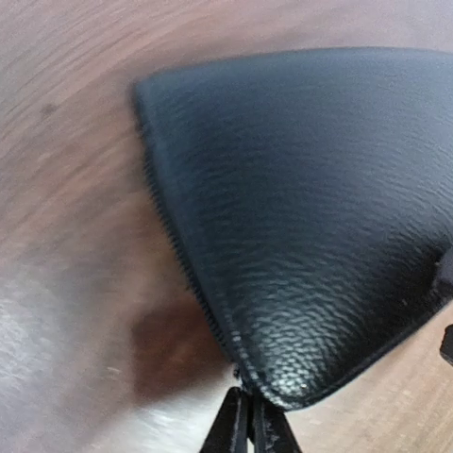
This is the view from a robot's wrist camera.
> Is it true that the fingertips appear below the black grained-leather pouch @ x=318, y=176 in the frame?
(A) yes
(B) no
(A)
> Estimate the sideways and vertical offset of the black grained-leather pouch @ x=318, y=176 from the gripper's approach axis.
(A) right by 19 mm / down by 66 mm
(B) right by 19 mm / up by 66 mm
(B)
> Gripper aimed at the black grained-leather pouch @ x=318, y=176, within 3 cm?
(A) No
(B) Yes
(A)
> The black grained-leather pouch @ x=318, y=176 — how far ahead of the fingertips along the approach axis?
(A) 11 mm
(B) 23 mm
(B)
